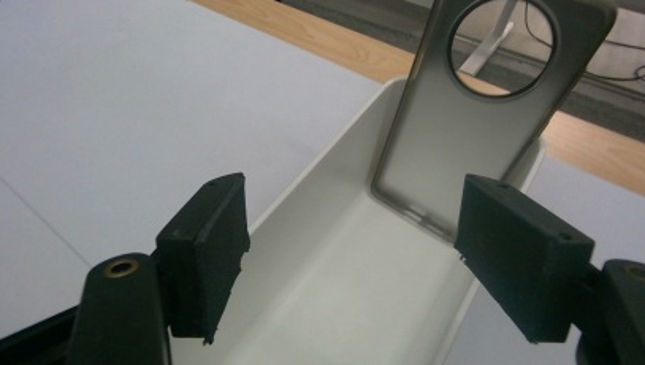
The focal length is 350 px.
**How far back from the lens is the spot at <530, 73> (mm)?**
1398

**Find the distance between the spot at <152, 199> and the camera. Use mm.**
277

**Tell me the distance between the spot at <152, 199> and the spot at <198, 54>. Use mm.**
196

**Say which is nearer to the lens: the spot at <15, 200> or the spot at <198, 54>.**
spot at <15, 200>

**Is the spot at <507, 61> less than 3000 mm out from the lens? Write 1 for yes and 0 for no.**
1

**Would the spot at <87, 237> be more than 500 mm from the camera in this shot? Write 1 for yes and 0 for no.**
0

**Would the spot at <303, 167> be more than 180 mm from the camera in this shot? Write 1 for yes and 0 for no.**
1

